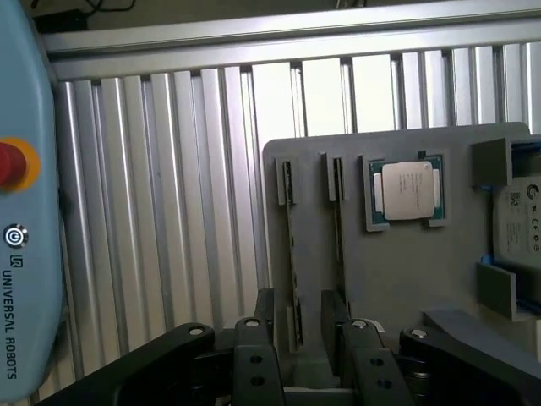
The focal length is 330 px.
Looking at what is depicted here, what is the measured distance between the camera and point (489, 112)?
261mm

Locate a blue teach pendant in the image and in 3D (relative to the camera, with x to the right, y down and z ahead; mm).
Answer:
(25,212), at (-169, 4, 228)

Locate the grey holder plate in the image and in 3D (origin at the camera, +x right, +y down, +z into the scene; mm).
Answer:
(397, 280), at (101, 58, 261)

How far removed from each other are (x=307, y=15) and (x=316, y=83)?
0.05 metres

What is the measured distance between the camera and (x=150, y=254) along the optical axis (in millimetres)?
270

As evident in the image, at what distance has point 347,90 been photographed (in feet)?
0.87

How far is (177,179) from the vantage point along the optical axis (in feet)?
0.88

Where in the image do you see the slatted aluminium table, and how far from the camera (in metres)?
(170, 212), 0.268 metres

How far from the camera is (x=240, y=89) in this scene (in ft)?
0.86

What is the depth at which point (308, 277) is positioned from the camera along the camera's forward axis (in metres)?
0.26

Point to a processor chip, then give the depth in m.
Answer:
(407,190), 0.244 m

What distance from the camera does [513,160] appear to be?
0.23m

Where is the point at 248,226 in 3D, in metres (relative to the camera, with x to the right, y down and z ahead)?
(-0.017, 0.015, 0.268)

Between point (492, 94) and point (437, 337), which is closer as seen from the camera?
point (437, 337)

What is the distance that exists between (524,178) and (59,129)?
0.34 metres

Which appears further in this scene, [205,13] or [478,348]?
[205,13]

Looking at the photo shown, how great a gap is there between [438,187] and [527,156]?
5.6 centimetres

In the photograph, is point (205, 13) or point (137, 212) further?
point (205, 13)

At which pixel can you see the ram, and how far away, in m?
[292,255], 0.247 m

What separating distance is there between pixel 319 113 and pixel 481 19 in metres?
0.15

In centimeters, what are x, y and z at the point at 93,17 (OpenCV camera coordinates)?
(-57.9, -62.2, 107.9)

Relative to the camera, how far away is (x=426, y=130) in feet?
0.84
